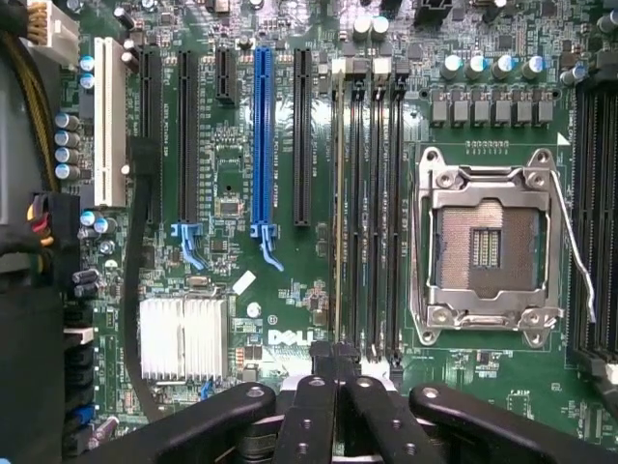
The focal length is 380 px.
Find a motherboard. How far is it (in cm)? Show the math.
Location: (368, 171)
Opposite edges: (82, 224), (581, 224)
Size in pixels = 581 - 82 = 499 px
Physical size ≈ 26.0 cm
Distance from the camera = focal length × physical size / size in pixels = 380 × 26.0 / 499 = 19.8 cm
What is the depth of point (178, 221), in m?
0.201
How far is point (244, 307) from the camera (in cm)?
20.7
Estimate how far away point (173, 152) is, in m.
0.206
